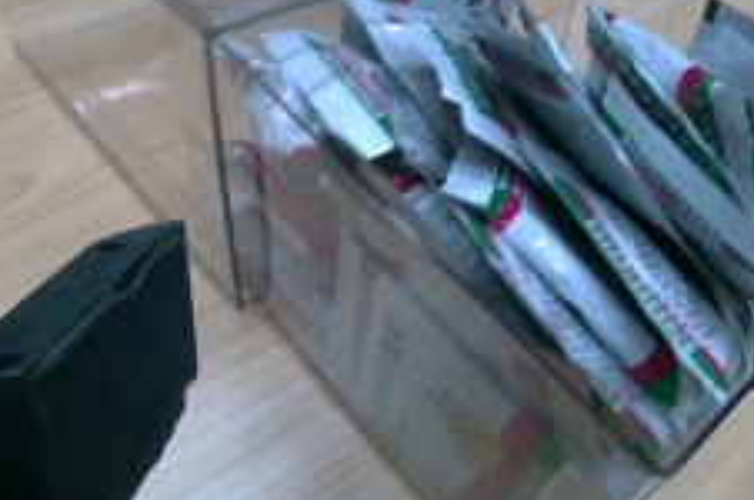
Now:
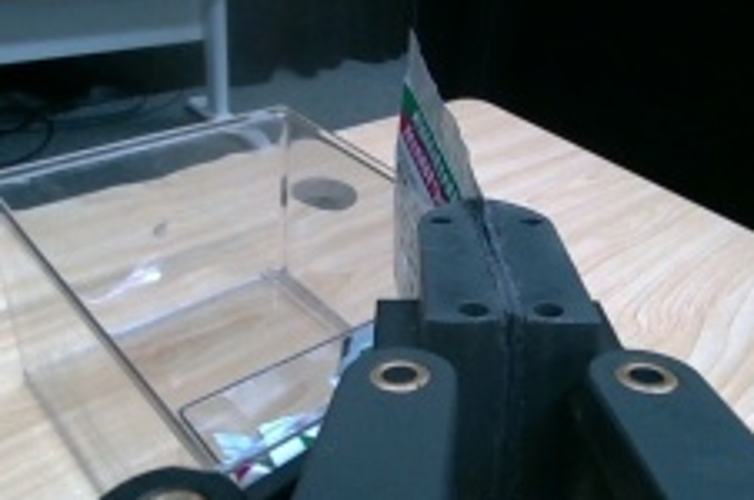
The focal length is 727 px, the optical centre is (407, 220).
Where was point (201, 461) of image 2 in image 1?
[193, 20]
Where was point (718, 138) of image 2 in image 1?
out of view
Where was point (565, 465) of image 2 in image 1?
on the gripper
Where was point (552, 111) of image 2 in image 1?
out of view
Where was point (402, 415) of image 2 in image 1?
on the gripper
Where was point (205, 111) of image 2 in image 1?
out of view
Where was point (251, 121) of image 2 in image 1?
out of view
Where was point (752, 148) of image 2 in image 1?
out of view
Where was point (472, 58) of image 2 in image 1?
out of view
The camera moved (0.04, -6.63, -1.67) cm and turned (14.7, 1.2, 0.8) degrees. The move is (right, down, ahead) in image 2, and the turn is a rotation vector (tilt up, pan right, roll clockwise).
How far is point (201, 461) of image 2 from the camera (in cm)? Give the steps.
Same point in image 1: (193, 20)
Lens distortion: small
Without the rotation = (193, 20) rotated by (-14.7, -1.2, -0.8) degrees = (183, 214)
Disparity in y = 214 - 461 = -247 px
Pixels from centre = 214 - 220 = -6 px
Depth = (focal length * move down - pixels from centre * move ahead) / disparity = (727 * (-6.63) - (-6) * (-1.67)) / (-247) = (-4820.01 - 10.02) / (-247) = -4830.03 / (-247) = 19.6 cm
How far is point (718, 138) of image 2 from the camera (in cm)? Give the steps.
Same point in image 1: out of view, so can't triangulate
Depth by eye ≈ 119.1 cm
